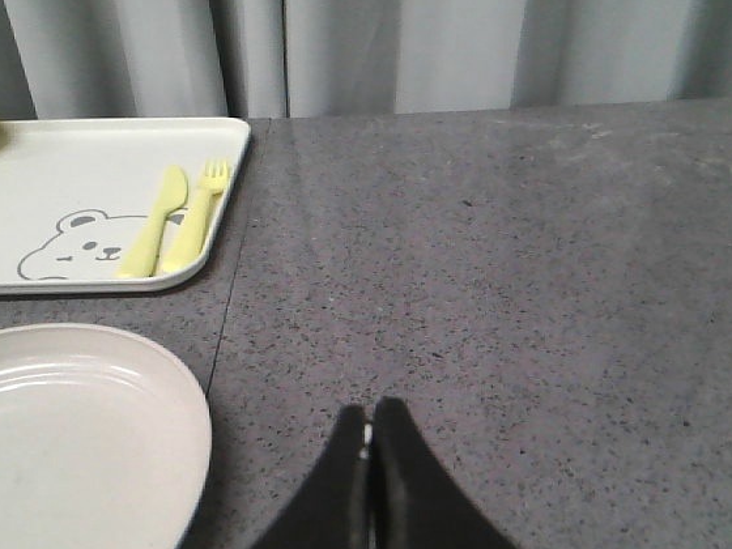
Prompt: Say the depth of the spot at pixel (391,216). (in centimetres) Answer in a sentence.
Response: Looking through the camera, the spot at pixel (391,216) is about 48.7 cm away.

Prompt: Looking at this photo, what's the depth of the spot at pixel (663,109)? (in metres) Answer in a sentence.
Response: The spot at pixel (663,109) sits 0.641 m from the camera.

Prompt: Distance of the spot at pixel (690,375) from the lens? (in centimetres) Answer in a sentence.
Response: The spot at pixel (690,375) lies at roughly 34.2 cm from the camera.

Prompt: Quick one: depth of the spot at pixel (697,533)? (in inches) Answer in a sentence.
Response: The spot at pixel (697,533) has a depth from the camera of 10.6 in.

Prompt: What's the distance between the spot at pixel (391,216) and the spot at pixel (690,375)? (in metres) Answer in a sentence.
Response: A string stretched from the spot at pixel (391,216) to the spot at pixel (690,375) would measure 0.232 m.

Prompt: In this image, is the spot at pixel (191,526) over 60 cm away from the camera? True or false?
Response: false

